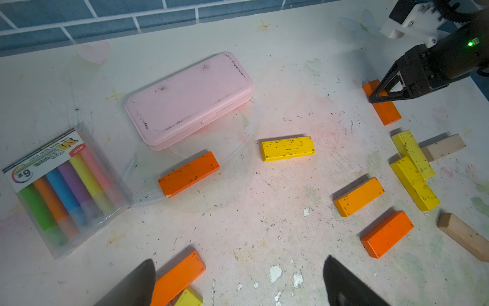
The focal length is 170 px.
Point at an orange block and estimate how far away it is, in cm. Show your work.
Pixel: (174, 183)
Endpoints: (162, 189), (215, 159)
Size in pixels = sqrt((215 - 162)^2 + (189 - 159)^2) = 61 px
Actual size ≈ 8.6 cm
Depth = focal length * actual size / size in pixels = 170 * 8.6 / 61 = 24.0 cm
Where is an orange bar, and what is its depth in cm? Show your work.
Pixel: (170, 285)
Endpoints: (168, 272), (183, 289)
Size in pixels = sqrt((183 - 168)^2 + (289 - 272)^2) = 23 px
Actual size ≈ 2.8 cm
Depth = focal length * actual size / size in pixels = 170 * 2.8 / 23 = 20.7 cm
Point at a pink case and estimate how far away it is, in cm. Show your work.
Pixel: (184, 102)
Endpoints: (136, 128), (242, 67)
Size in pixels = sqrt((242 - 136)^2 + (128 - 67)^2) = 122 px
Actual size ≈ 19.5 cm
Depth = focal length * actual size / size in pixels = 170 * 19.5 / 122 = 27.2 cm
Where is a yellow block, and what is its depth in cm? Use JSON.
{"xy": [426, 201], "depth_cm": 29.2}
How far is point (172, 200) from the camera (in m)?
0.257
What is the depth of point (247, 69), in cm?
33.5
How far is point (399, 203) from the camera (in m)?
0.303
